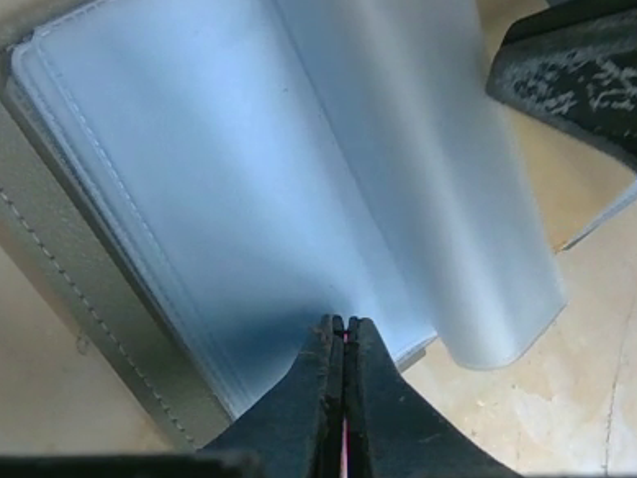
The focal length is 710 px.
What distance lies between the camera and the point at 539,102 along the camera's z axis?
132 millimetres

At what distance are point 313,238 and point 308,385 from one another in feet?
0.157

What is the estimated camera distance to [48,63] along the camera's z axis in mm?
123

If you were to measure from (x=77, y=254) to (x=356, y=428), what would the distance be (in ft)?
0.226

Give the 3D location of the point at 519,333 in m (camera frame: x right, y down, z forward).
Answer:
(0.044, 0.021, 0.154)

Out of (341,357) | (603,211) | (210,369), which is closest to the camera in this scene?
(341,357)

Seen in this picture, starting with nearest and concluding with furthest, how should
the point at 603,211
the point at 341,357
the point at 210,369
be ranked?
the point at 341,357, the point at 210,369, the point at 603,211

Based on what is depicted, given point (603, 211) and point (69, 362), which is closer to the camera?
point (69, 362)

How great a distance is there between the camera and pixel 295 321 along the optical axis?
148mm

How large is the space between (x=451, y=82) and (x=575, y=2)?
0.090ft

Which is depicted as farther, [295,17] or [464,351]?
[464,351]

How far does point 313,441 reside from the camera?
83mm

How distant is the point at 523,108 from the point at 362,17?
3.6 cm

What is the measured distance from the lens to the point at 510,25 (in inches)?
5.77

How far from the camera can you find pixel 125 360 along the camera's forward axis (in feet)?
0.460

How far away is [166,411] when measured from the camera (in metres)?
0.145

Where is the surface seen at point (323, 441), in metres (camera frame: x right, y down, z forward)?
(0.001, 0.024, 0.085)

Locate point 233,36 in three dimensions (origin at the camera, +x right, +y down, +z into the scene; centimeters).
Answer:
(-1.6, -3.8, 13.3)

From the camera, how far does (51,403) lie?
137 millimetres

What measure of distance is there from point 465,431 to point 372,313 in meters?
0.048

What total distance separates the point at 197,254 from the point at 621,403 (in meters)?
0.134

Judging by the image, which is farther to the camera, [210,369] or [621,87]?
[210,369]

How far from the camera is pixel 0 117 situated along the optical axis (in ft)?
0.408
